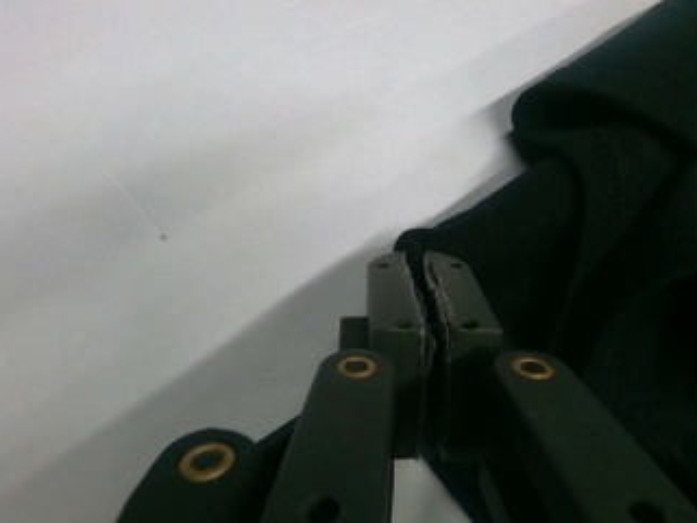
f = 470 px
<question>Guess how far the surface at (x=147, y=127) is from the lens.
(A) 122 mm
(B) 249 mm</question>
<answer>(A) 122 mm</answer>
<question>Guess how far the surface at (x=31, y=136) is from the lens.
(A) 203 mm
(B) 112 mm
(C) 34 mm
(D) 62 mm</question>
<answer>(B) 112 mm</answer>
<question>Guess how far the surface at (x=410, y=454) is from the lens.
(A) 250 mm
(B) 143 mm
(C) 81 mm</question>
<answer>(C) 81 mm</answer>
